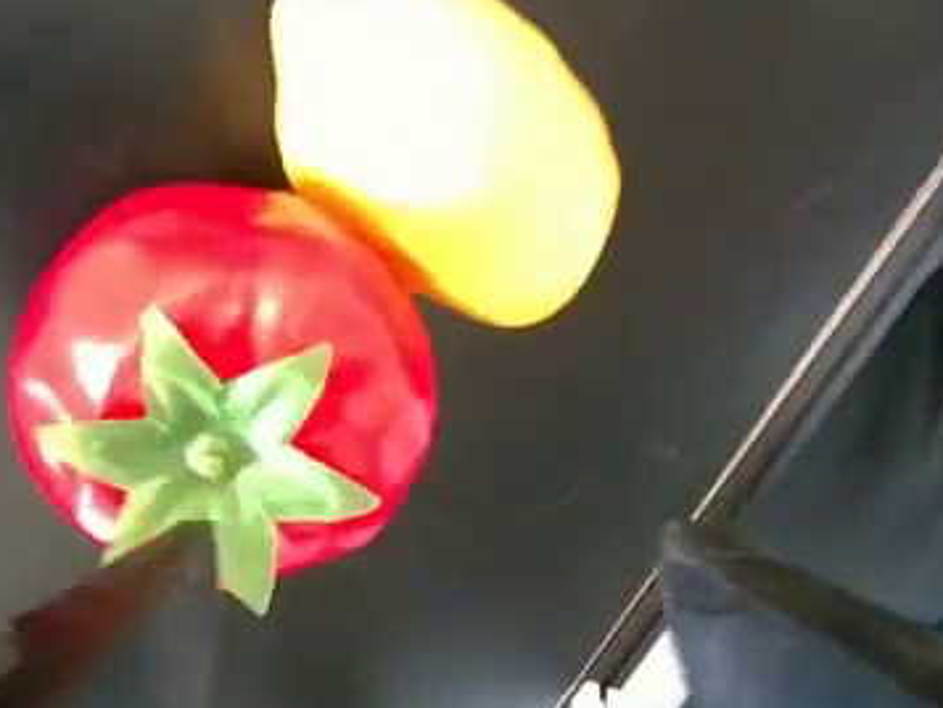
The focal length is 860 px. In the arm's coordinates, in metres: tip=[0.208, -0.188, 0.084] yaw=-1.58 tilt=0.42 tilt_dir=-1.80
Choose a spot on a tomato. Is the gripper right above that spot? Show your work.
Tomato: pixel (246, 431)
Where the gripper would land: (349, 449)
Error right in the image ≈ -0.017 m
Error up in the image ≈ 0.009 m
Image right, in the arm's axes = (cos(yaw), sin(yaw)) = (cos(-1.58), sin(-1.58)) = (-0.009, -1.000)
Image up, in the arm's axes = (-sin(yaw), cos(yaw)) = (1.000, -0.009)
Move = error right * image right + error up * image up = -0.017 * (-0.009, -1.000) + 0.009 * (1.000, -0.009) = (0.009, 0.017) m
Goal = tip + move = (0.208, -0.188) + (0.009, 0.017) = (0.217, -0.171) m
Distance to move = sqrt(0.009^2 + 0.017^2) = 0.019 m
Lined up (within 0.02 m)? 0.019 < 0.02, so yes
